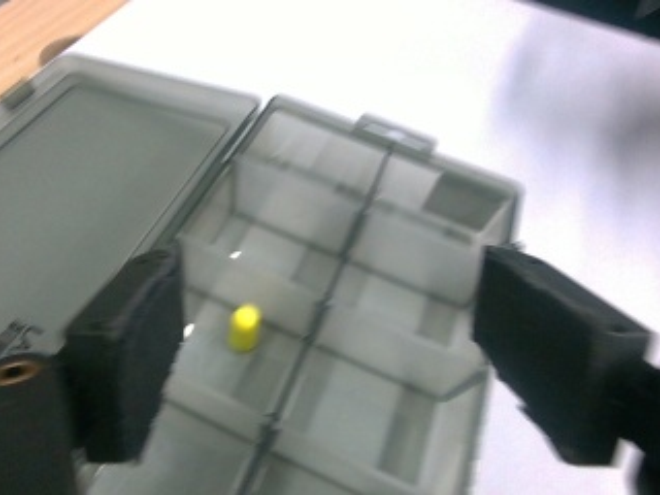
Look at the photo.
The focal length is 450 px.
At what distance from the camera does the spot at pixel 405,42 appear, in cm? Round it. 35 centimetres
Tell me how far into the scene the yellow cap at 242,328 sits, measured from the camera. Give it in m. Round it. 0.18 metres
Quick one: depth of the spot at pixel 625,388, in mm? 72 millimetres
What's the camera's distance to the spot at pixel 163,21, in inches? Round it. 12 inches
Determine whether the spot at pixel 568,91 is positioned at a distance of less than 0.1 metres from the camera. No
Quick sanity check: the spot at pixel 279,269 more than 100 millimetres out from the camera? Yes
